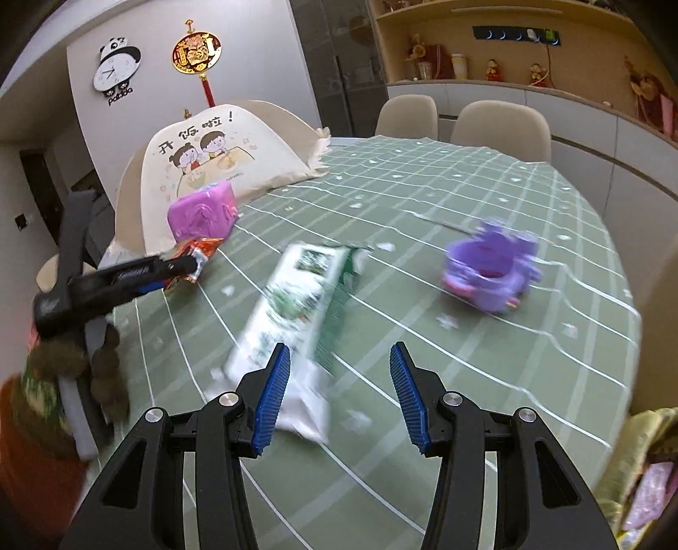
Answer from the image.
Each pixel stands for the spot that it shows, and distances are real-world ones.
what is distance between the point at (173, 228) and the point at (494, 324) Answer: About 0.387 m.
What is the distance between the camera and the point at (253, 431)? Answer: Somewhere near 0.065 m.
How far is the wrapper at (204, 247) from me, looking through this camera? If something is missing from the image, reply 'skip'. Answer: The wrapper at (204, 247) sits about 0.269 m away.
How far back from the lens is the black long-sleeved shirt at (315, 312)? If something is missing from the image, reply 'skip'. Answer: skip
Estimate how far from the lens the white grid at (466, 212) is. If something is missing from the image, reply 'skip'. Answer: Roughly 0.291 m from the viewpoint.
